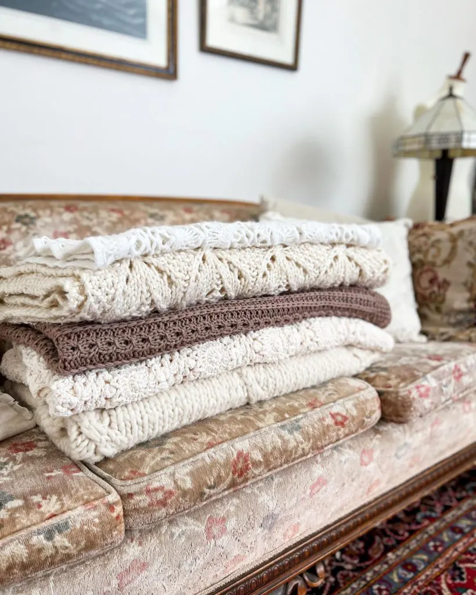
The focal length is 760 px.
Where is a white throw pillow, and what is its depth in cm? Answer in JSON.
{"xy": [398, 273], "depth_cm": 185.4}
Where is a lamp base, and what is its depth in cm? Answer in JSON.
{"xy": [442, 183], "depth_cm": 231.0}
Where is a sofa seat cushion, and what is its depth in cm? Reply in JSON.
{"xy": [235, 449], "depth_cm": 126.7}
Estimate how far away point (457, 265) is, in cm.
185.0
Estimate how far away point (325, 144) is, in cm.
231.3
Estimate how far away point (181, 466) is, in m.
1.222
